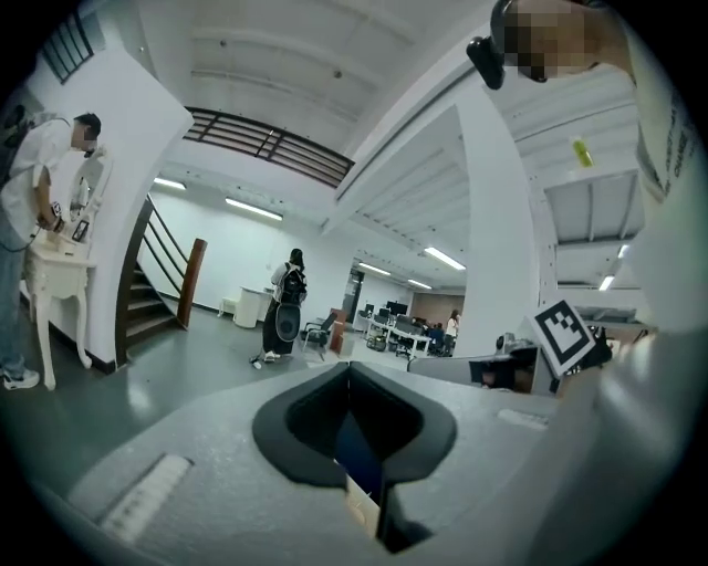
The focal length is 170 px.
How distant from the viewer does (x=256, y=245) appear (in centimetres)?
333.4

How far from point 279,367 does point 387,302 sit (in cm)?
499.9

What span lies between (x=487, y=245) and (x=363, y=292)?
567.1 cm

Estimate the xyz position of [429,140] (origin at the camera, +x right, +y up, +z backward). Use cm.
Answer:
(63.5, 113.3, -103.6)

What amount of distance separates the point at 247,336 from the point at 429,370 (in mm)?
3052

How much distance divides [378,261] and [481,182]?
16.067 ft

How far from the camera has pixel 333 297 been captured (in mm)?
4142

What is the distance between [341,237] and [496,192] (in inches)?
151.73

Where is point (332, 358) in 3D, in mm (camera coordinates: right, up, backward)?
(-394, -1653, -3348)

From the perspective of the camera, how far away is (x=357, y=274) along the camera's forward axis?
20.181ft

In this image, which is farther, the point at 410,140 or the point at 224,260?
the point at 224,260

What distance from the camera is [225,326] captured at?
8.077 ft

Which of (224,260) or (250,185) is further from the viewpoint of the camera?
(224,260)

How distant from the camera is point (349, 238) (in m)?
4.266

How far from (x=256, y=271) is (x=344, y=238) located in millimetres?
2265

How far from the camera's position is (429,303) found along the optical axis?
6.344 m

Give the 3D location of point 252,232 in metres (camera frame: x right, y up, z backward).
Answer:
(-2.156, 1.068, -3.292)

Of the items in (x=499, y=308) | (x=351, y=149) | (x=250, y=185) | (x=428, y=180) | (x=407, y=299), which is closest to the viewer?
(x=499, y=308)

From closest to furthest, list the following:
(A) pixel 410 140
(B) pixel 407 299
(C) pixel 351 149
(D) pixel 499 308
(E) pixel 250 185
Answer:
1. (D) pixel 499 308
2. (A) pixel 410 140
3. (E) pixel 250 185
4. (C) pixel 351 149
5. (B) pixel 407 299

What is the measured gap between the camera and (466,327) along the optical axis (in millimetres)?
483

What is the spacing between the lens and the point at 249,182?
2.188 m

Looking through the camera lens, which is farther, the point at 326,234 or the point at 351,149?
the point at 351,149

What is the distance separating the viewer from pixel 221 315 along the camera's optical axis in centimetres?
293.0
